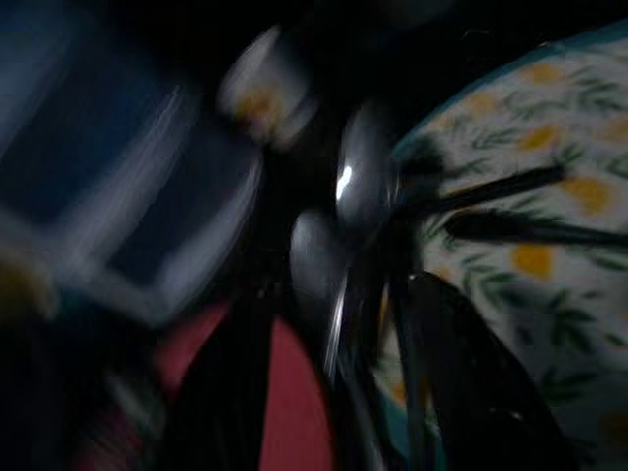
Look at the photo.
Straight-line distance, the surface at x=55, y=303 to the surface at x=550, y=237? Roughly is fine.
Approximately 39 centimeters
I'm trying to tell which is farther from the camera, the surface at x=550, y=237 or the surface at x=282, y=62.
The surface at x=282, y=62
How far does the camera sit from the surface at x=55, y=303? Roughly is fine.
Approximately 36 centimeters
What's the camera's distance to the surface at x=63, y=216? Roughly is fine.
Approximately 32 centimeters
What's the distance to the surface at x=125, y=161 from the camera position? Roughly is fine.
Approximately 33 centimeters
